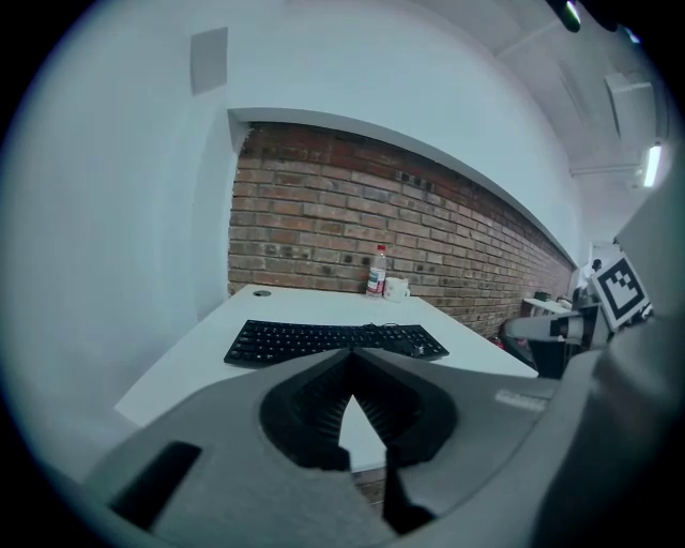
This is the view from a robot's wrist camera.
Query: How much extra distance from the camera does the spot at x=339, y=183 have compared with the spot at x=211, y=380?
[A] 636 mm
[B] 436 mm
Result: [B]
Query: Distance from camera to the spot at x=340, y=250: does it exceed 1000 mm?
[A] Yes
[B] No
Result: [B]
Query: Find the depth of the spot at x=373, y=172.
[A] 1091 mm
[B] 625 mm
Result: [B]
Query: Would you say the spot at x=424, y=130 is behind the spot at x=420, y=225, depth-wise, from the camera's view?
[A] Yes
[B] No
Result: [B]
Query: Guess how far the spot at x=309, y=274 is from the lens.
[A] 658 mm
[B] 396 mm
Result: [A]
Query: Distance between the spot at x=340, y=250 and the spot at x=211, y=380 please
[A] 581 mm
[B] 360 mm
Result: [A]
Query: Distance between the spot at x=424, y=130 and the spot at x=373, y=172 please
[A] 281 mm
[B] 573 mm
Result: [A]
